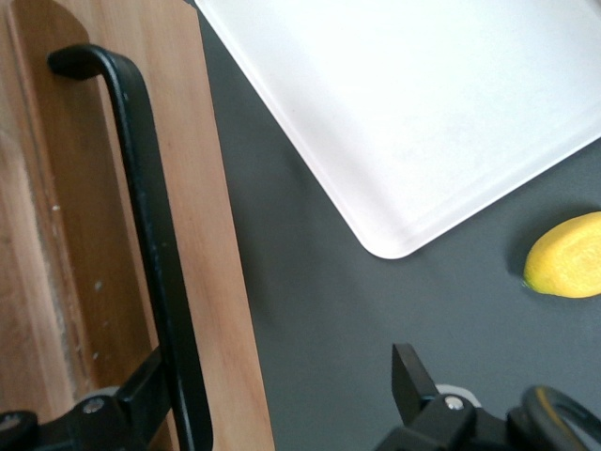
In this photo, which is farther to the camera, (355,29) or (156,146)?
(355,29)

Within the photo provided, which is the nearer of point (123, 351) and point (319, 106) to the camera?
point (123, 351)

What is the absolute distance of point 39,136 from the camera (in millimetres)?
122

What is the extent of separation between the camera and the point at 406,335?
368 mm

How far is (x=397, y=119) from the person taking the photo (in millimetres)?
339

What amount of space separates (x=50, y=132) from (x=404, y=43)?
301 millimetres

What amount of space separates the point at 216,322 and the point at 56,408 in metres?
0.07

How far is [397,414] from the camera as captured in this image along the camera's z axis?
1.262 ft

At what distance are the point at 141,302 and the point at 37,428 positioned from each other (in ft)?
0.20

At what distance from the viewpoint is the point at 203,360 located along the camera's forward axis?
0.17 m

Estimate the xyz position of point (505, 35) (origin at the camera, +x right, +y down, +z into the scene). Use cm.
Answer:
(16.7, -15.9, 29.9)

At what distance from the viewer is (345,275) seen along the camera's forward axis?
382mm

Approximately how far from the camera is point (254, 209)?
410 mm

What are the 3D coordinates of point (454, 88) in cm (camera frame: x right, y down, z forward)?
(13.3, -12.1, 31.8)

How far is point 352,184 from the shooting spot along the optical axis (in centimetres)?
36.3

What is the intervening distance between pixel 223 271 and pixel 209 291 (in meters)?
0.02

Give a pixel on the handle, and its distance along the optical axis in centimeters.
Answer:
[150, 235], 12.4 centimeters

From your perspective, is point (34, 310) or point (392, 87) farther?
point (392, 87)
